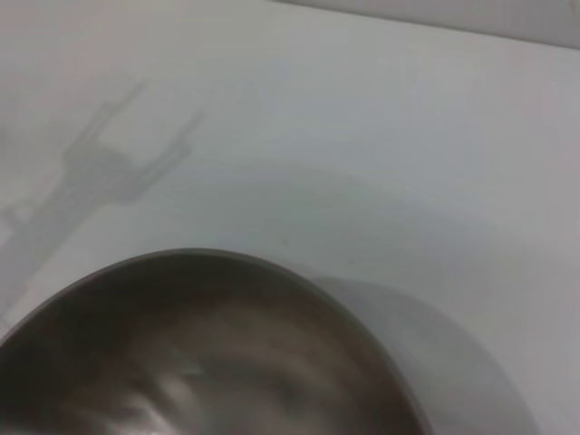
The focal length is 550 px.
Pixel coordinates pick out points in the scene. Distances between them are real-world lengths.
how far the spot at x=522, y=76 from the spot at x=38, y=294

33.9 centimeters

If I'm looking through this camera, how far away is the spot at x=106, y=62?

44.5 centimeters

Find the real distance, not the image one, between the spot at x=106, y=62 and the spot at x=429, y=366.

34.0 centimeters

Is the separation between the spot at x=372, y=215 and the camera under 20 centimeters? Answer yes or no.

no

Give the depth of the spot at x=522, y=76 relative to the camera.

35.4 centimeters

dist the spot at x=441, y=188 to the spot at x=68, y=235?

24.5 centimeters

